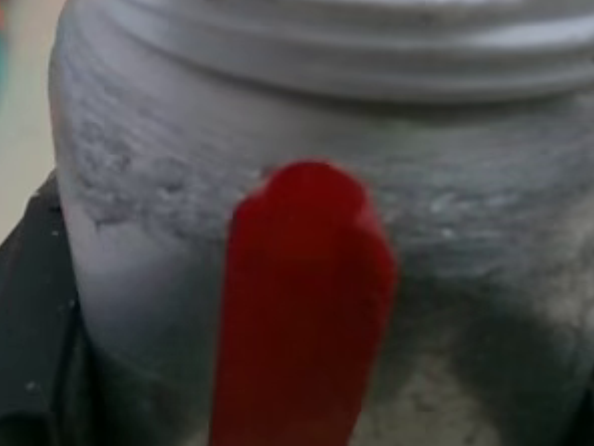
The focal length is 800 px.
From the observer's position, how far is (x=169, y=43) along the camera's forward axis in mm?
50

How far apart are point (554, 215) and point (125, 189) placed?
29mm

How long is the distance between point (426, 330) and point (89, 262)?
0.03 metres

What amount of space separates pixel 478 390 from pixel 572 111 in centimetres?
2.0

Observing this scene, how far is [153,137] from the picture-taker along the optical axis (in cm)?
5.2

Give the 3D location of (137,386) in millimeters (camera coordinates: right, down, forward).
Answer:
(-12, 12, 61)

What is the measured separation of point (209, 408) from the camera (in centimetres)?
5.9

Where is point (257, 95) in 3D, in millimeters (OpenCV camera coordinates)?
(-3, -8, 51)

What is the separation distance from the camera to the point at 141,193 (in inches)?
2.11

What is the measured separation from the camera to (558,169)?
0.05 metres

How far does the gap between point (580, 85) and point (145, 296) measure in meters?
0.03

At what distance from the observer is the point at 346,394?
0.185ft

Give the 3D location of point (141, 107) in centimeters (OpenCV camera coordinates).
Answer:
(-1.0, -0.8, 5.2)

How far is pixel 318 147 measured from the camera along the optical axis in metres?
0.05

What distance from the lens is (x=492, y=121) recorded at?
5.2 centimetres

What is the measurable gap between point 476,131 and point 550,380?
0.067ft

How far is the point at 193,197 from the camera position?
0.174ft
